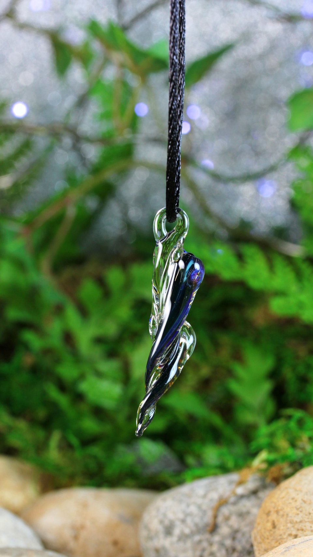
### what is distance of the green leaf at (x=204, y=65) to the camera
Approximately 29.2 centimeters.

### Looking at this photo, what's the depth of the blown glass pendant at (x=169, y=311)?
About 17.4 centimeters.

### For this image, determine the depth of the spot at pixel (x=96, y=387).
Depth: 28.3 centimeters.

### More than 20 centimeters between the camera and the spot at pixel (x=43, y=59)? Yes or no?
Yes.

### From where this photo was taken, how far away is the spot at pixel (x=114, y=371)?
It's 30.5 centimeters away.

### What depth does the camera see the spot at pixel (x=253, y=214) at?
Roughly 34.5 centimeters.

